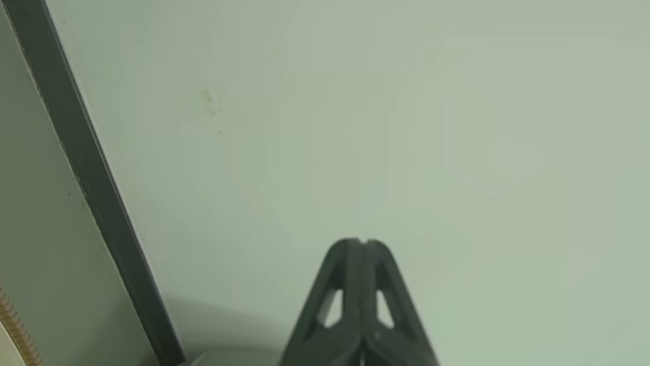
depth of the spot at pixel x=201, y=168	674 millimeters
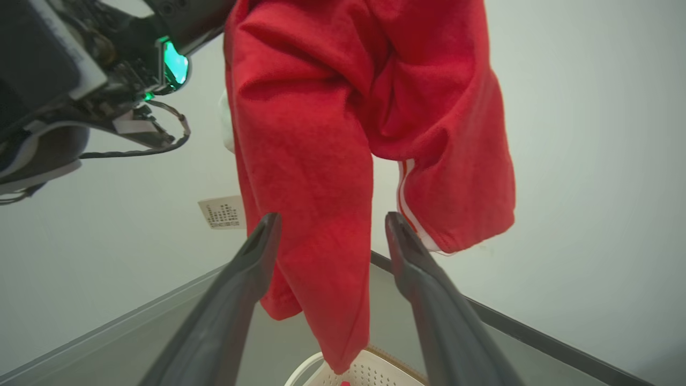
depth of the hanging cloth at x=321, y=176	140 millimeters
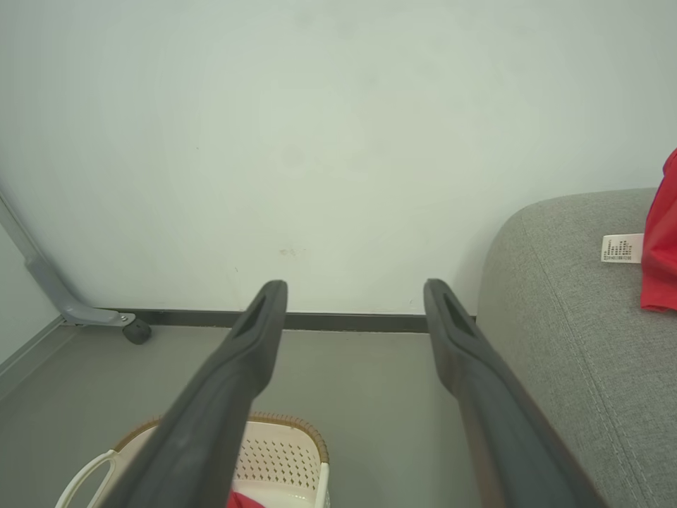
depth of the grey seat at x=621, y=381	207 millimeters
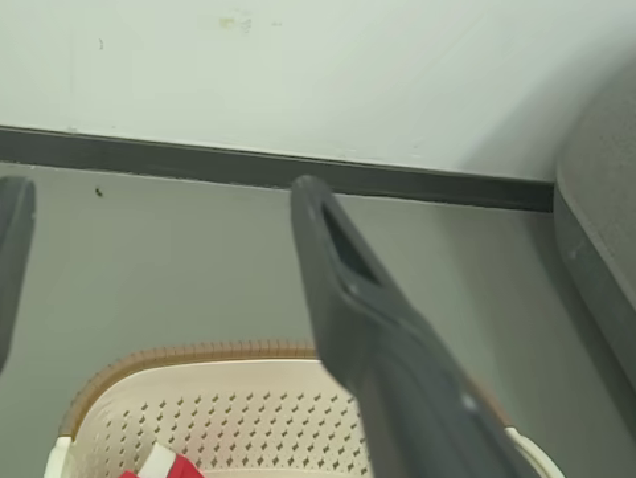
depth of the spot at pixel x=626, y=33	690 millimeters
